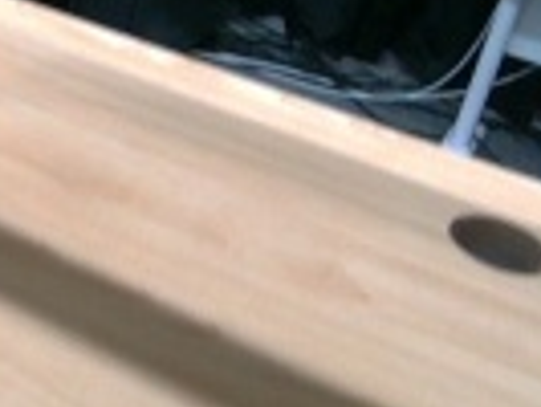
(1) Could you estimate how far pixel (441, 26) is from the camera?
Solution: 2.11 m
(2) What's nearer the camera in this picture, pixel (303, 6) or pixel (164, 75)?
Solution: pixel (164, 75)
(3) Note to self: check how much farther pixel (388, 115) is from the camera than pixel (34, 250).
Solution: 1.73 m
